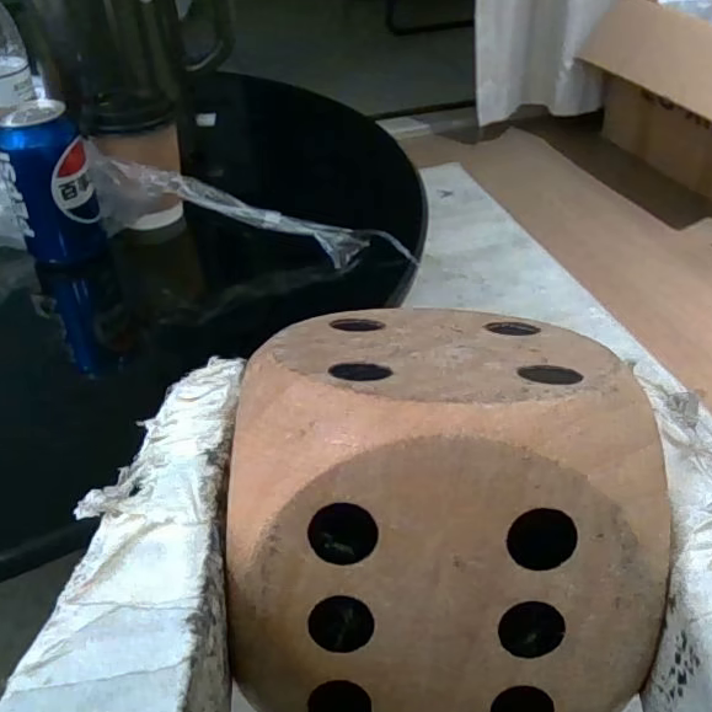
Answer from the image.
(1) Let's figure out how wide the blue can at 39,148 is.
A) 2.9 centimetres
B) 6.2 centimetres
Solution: B
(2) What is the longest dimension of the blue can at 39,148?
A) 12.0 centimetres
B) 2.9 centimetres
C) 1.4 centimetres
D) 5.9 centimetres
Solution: A
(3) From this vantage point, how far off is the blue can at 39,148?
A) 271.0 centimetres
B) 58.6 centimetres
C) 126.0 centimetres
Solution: B
